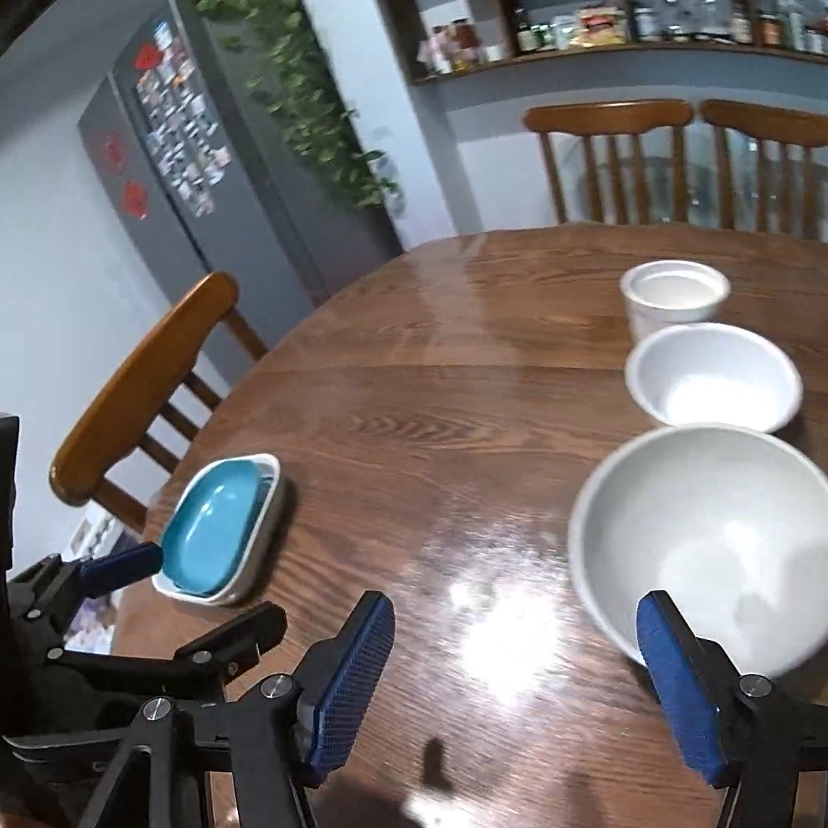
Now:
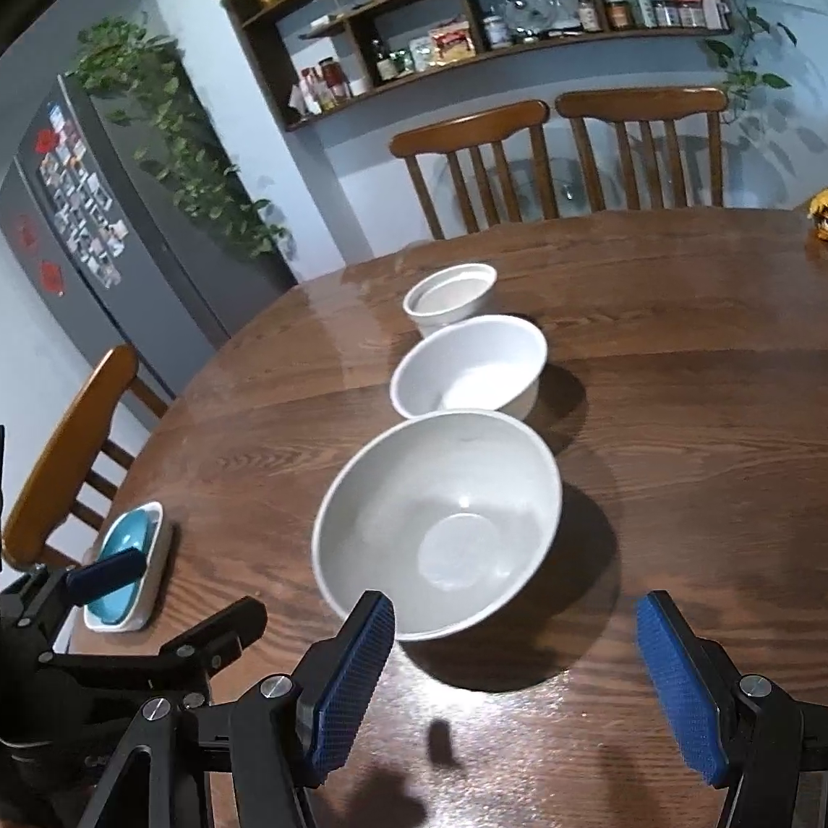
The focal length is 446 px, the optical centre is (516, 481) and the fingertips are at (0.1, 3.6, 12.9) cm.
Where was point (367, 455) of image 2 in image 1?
[628, 456]
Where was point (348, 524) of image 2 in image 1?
[600, 532]
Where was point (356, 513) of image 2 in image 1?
[604, 516]
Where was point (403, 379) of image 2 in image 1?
[642, 375]
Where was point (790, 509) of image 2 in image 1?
out of view
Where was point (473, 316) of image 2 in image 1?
[706, 321]
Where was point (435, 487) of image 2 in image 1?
[685, 504]
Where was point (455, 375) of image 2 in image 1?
[680, 380]
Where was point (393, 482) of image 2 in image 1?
[641, 491]
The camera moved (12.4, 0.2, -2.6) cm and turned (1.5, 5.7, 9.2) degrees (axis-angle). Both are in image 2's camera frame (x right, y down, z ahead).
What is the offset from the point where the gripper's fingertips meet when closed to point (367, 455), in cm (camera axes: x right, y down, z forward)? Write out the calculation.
Same point in image 1: (628, 456)
Lens distortion: small
With the camera's turn undone = (628, 456) rotated by (-1.5, -5.7, -9.2) degrees = (578, 454)
Parallax in x = 578 − 367 = 211 px
Pixels from centre = 578 − 516 = 62 px
Depth = (focal length × move right − pixels from centre × move ahead) / parallax = (446 × 12.4 − 62 × (-2.6)) / 211 = (5530.4 − (-161.2)) / 211 = 5691.6 / 211 = 27.0 cm
Right of the camera ≈ -9.4 cm
Down from the camera ≈ -1.6 cm
Offset = (right, down, depth) − fingertips = (-9.4, -1.6, 27.0) − (0.1, 3.6, 12.9) = (-9.5, -5.2, 14.1) cm
Would closing now pinch that exact spot? no
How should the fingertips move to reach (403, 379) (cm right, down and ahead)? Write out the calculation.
Same point in image 1: (642, 375)
Lens distortion: small
With the camera's turn undone = (642, 375) rotated by (-1.5, -5.7, -9.2) degrees = (578, 375)
Parallax in x = 578 − 403 = 175 px
Pixels from centre = 578 − 516 = 62 px
Depth = (focal length × move right − pixels from centre × move ahead) / parallax = (446 × 12.4 − 62 × (-2.6)) / 175 = (5530.4 − (-161.2)) / 175 = 5691.6 / 175 = 32.5 cm
Right of the camera ≈ -8.6 cm
Down from the camera ≈ -7.7 cm
Offset = (right, down, depth) − fingertips = (-8.6, -7.7, 32.5) − (0.1, 3.6, 12.9) = (-8.7, -11.3, 19.6) cm
Would closing now pinch that exact spot? no
